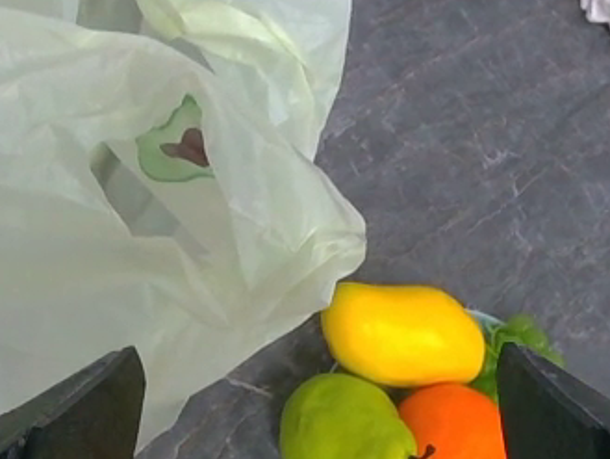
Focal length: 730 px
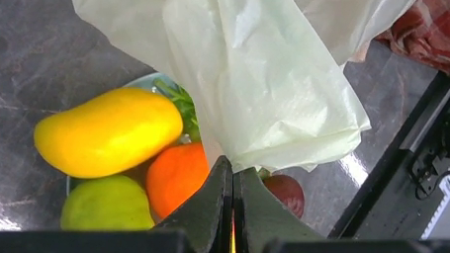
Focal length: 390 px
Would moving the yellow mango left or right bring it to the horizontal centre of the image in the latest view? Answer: right
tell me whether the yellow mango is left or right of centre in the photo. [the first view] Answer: right
